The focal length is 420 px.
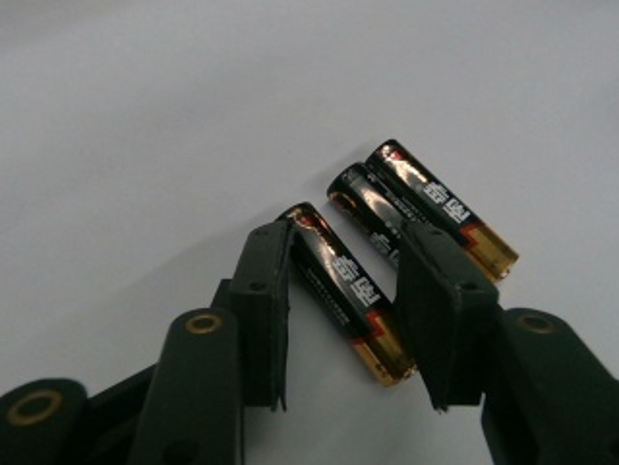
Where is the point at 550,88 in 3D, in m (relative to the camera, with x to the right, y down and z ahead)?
(0.095, -0.057, 0.166)

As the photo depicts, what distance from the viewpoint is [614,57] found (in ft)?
0.596

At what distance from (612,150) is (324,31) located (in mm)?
117

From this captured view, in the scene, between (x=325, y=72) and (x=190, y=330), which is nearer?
(x=190, y=330)

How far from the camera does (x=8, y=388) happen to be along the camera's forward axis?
0.093m

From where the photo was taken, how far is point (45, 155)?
0.388ft

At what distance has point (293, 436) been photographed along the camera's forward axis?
0.099 m

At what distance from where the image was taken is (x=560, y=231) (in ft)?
0.452

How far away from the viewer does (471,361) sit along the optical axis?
0.072m

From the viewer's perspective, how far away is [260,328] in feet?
0.233

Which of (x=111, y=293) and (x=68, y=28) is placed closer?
(x=111, y=293)

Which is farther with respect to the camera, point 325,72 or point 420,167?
point 325,72

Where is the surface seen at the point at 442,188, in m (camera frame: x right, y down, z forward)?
(0.039, -0.013, 0.125)

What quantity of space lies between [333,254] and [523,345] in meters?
0.057

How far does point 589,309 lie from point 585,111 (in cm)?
8.3

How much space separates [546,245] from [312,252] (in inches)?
3.11

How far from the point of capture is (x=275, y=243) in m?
0.087
